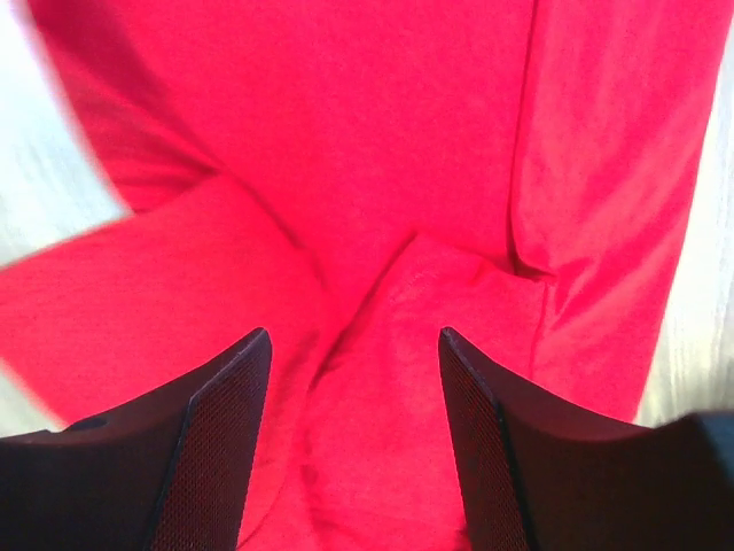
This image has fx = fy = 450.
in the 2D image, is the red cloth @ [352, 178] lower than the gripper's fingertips No.
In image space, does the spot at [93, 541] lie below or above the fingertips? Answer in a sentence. The spot at [93, 541] appears below the fingertips in the picture.
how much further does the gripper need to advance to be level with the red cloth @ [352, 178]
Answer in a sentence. Depth-wise, along the approach, the red cloth lies in front of the fingers by 8.9 centimetres.
